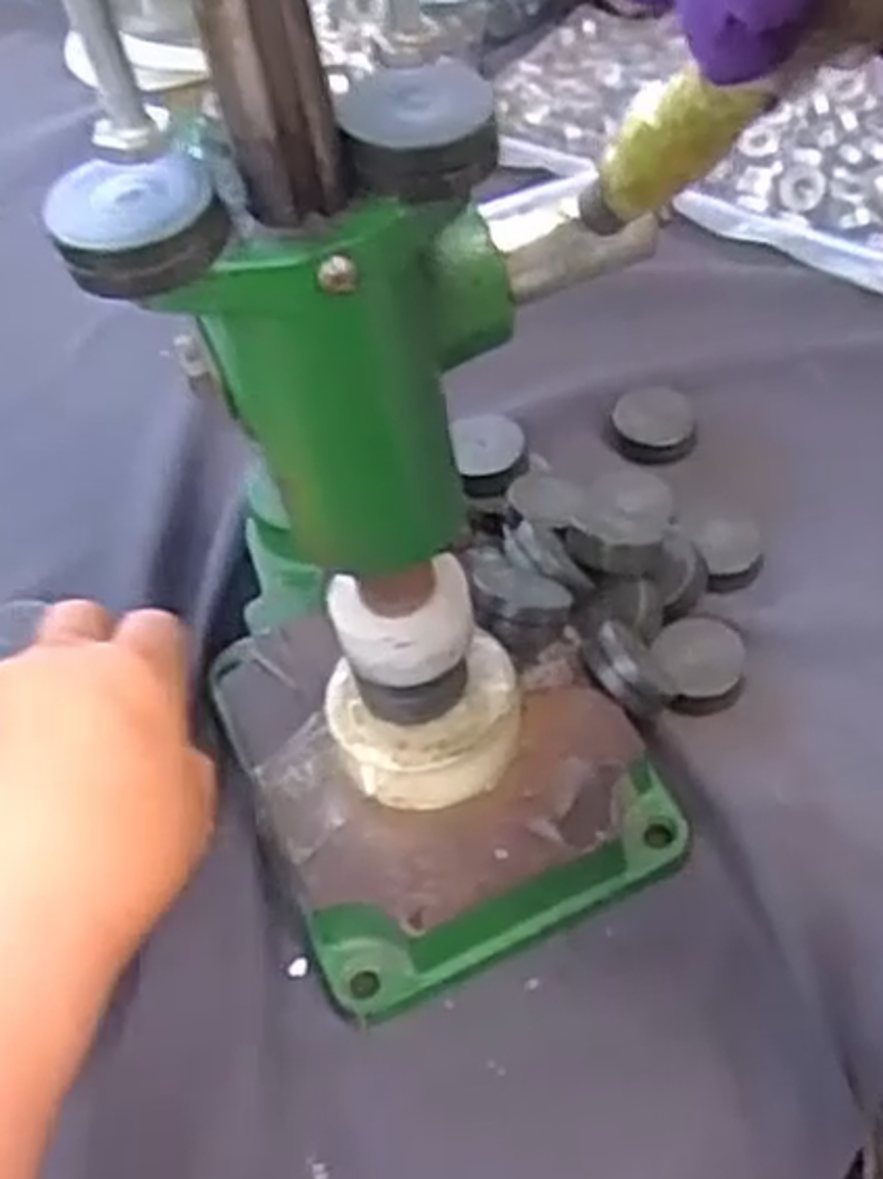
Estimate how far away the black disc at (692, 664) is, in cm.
46.6
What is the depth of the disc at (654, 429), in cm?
54.6
